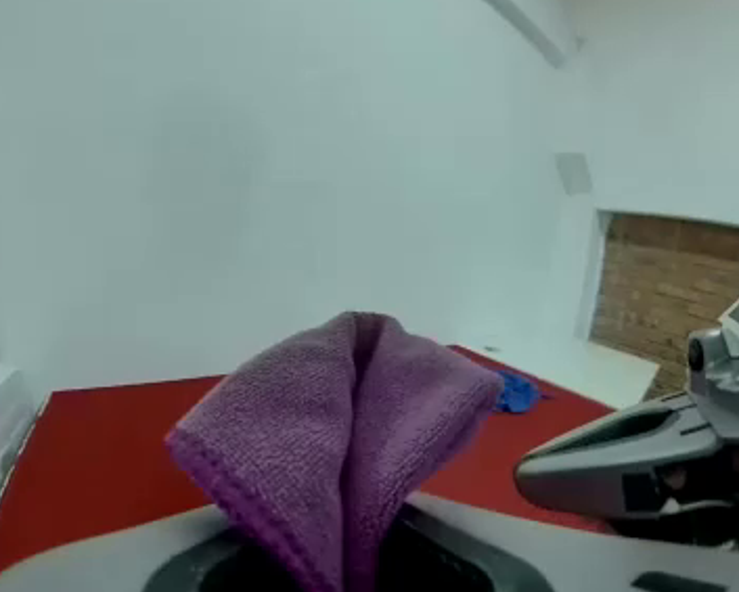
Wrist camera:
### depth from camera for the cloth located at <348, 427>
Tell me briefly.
The camera is separated from the cloth located at <348, 427> by 91 mm.

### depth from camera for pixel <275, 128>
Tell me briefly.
The camera is separated from pixel <275, 128> by 655 mm.

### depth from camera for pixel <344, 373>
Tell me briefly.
The camera is separated from pixel <344, 373> by 98 mm.

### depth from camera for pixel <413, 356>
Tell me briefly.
The camera is separated from pixel <413, 356> by 112 mm.

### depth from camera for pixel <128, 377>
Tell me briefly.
The camera is separated from pixel <128, 377> by 543 mm.

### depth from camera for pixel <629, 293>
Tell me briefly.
The camera is separated from pixel <629, 293> by 1506 mm.

